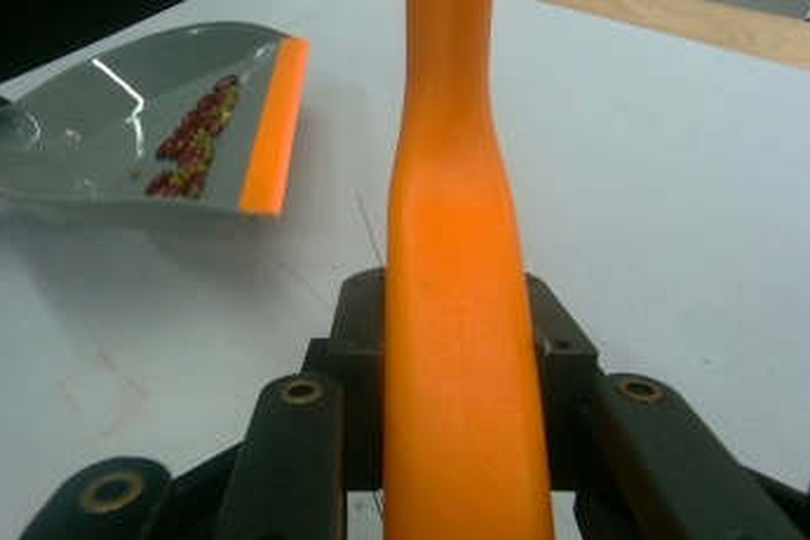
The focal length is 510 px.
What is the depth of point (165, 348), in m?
0.236
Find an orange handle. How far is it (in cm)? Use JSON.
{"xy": [468, 513], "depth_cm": 6.7}
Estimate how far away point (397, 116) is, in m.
0.328
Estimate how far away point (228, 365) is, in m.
0.226
